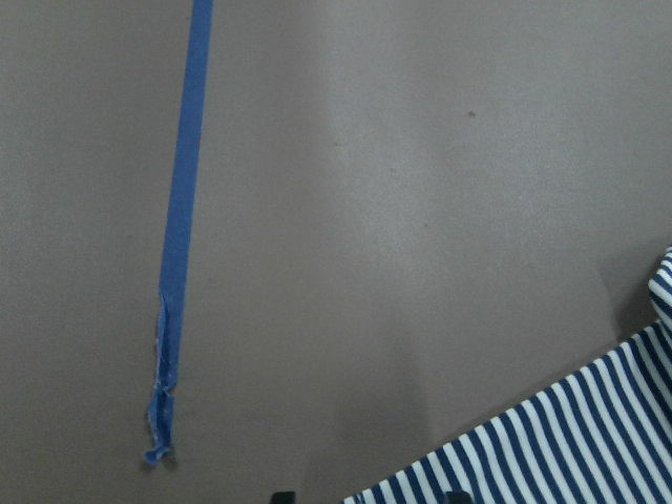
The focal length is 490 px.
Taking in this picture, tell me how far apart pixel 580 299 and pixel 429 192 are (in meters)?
0.071

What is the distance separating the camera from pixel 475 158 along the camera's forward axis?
0.207 meters

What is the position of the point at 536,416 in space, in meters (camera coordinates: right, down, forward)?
(0.070, 0.056, 0.170)

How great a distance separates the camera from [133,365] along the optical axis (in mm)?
174

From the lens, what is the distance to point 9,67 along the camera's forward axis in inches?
8.57

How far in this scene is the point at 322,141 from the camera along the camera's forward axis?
208 millimetres

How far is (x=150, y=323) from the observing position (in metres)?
0.180

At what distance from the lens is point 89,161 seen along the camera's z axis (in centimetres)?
20.2

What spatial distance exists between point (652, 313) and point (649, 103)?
99 mm

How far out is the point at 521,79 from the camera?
8.75 inches

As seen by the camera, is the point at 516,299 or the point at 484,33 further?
the point at 484,33

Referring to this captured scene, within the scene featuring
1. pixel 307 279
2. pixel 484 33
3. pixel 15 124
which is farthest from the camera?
pixel 484 33

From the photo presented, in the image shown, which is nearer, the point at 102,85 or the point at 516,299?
the point at 516,299

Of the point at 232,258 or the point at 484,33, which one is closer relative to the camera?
the point at 232,258

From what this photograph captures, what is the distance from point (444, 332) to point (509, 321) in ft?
0.083

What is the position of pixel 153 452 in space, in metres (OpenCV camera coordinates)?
(-0.061, 0.066, 0.163)

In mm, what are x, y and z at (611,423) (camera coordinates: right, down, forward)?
(97, 60, 172)

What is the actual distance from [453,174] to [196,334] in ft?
0.395

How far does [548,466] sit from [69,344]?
0.173 m

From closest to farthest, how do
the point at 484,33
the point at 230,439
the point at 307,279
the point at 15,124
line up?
the point at 230,439 < the point at 307,279 < the point at 15,124 < the point at 484,33

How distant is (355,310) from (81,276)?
0.105 m

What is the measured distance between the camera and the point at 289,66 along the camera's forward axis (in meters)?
0.221

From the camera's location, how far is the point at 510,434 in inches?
6.62
